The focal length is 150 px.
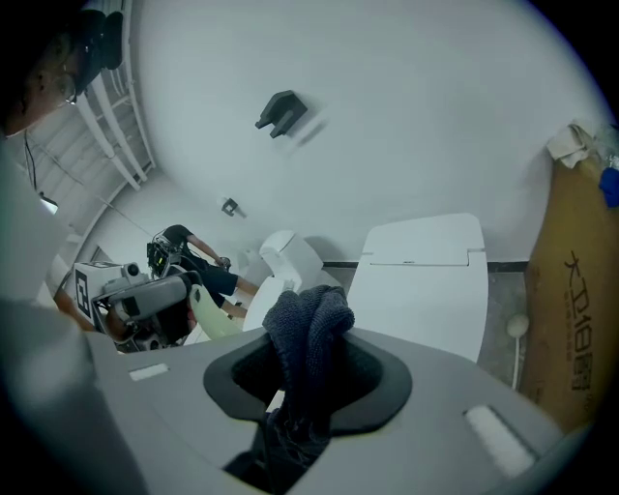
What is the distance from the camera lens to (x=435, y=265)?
333mm

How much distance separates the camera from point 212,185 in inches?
48.61

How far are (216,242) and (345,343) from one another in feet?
7.959

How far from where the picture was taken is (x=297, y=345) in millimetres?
78

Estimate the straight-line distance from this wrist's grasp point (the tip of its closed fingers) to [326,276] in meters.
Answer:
1.020

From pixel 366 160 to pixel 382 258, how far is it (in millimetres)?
375

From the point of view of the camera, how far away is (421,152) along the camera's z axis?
350 millimetres

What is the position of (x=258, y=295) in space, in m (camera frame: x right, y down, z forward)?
(-0.379, 0.321, 1.022)

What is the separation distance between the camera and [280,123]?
0.421 metres

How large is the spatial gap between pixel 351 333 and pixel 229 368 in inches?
2.82

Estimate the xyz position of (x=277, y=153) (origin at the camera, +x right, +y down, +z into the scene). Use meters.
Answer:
(-0.165, -0.497, 0.641)

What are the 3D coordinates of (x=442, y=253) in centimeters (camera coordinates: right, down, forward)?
(37.8, 0.5, 33.2)

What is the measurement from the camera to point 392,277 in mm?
413

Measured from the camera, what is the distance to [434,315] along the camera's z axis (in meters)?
0.269

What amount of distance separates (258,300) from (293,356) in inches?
39.61

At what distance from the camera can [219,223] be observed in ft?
6.818

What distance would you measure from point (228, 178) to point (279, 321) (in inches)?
50.73

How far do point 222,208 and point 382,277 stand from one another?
1488mm

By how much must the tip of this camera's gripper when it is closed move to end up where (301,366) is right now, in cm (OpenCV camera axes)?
(0.2, 1.7, -3.1)

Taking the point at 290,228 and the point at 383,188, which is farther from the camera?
the point at 290,228

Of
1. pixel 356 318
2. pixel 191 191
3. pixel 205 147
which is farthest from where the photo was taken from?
pixel 191 191

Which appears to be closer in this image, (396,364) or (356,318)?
(396,364)

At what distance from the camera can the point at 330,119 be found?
1.339 ft

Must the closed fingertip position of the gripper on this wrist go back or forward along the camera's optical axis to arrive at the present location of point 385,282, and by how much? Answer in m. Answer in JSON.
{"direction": "forward", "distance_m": 0.314}

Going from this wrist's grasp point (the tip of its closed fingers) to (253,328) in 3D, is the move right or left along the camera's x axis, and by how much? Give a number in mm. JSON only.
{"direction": "left", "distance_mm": 340}

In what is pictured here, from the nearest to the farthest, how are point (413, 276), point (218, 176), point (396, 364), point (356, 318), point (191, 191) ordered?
point (396, 364) → point (413, 276) → point (356, 318) → point (218, 176) → point (191, 191)

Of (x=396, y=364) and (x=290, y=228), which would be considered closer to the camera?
(x=396, y=364)
